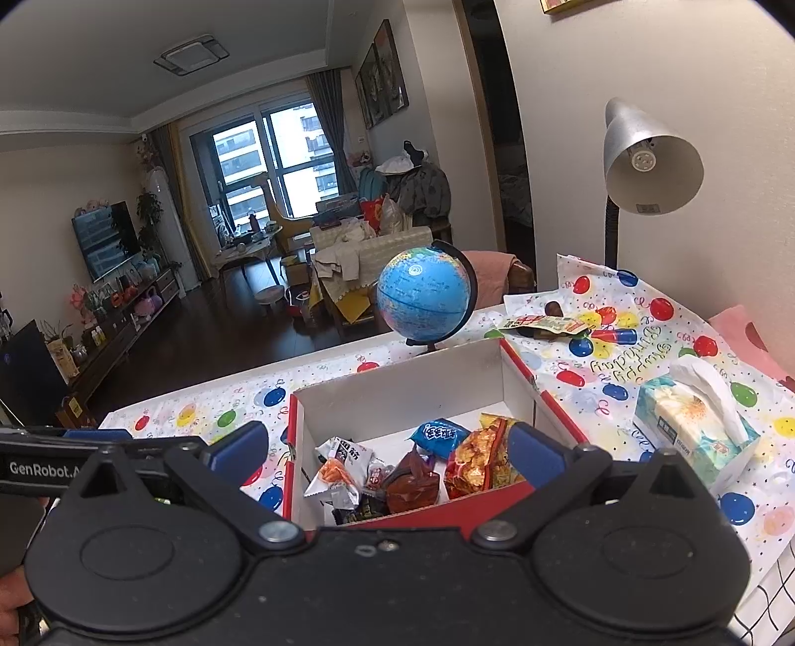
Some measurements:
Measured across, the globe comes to 15.2 cm.
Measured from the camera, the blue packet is 43.0 cm away.
